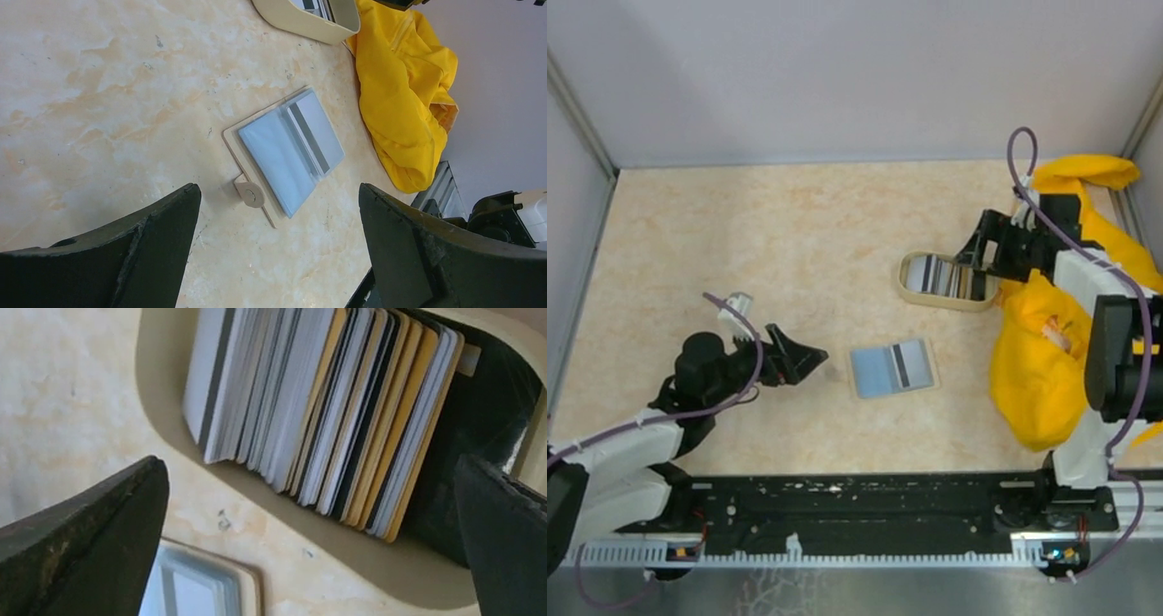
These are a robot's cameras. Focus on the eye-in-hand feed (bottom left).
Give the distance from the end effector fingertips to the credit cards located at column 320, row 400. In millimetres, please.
about 57 mm
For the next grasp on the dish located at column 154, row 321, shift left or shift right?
left
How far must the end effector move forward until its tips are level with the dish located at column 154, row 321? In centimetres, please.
about 10.3 cm
